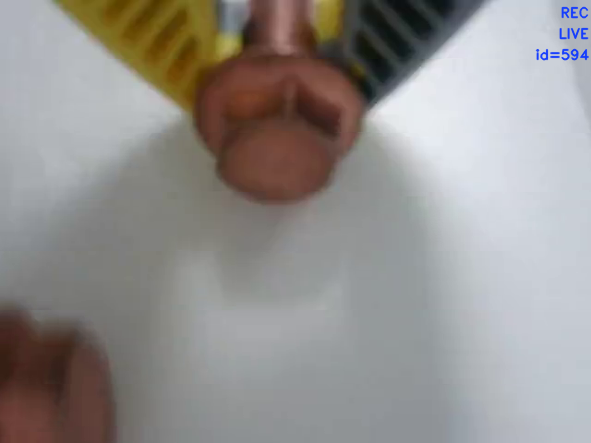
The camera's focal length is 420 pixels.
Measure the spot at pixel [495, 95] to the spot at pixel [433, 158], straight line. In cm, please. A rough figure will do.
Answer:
2 cm.
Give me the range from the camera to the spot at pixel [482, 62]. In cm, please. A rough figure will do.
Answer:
11 cm.
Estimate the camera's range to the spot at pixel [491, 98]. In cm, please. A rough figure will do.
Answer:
12 cm.
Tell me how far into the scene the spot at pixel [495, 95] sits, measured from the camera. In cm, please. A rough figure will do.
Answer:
12 cm.
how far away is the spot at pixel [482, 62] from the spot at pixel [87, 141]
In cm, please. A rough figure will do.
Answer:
11 cm.
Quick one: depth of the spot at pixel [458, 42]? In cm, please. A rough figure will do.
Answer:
11 cm.
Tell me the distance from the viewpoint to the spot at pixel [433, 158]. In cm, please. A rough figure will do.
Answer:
13 cm.
